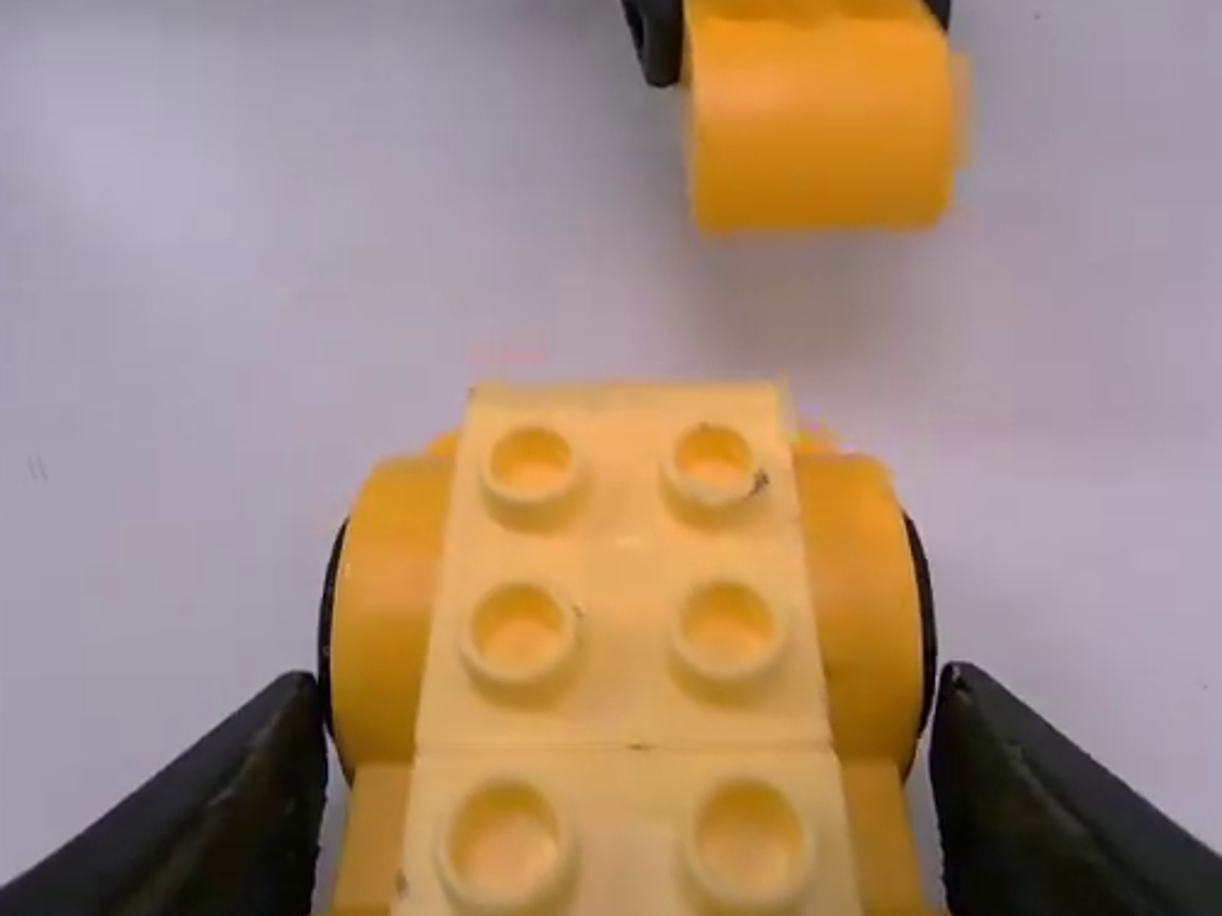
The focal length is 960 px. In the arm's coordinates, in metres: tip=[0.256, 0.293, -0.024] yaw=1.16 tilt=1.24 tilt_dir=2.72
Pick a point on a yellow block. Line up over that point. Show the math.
Yellow block: pixel (822, 78)
Where the gripper would land: (634, 724)
Error right in the image ≈ 0.022 m
Error up in the image ≈ 0.062 m
Image right, in the arm's axes = (cos(yaw), sin(yaw)) = (cos(1.16), sin(1.16)) = (0.399, 0.917)
Image up, in the arm's axes = (-sin(yaw), cos(yaw)) = (-0.917, 0.399)
Move = error right × image right + error up × image up = 0.022 × (0.399, 0.917) + 0.062 × (-0.917, 0.399) = (-0.048, 0.045) m
Goal = tip + move = (0.256, 0.293) + (-0.048, 0.045) = (0.208, 0.338) m
Length of the move = √((-0.048)² + 0.045²) = 0.066 m
Already lined up (within 0.02 m)? 0.066 ≥ 0.02, so no
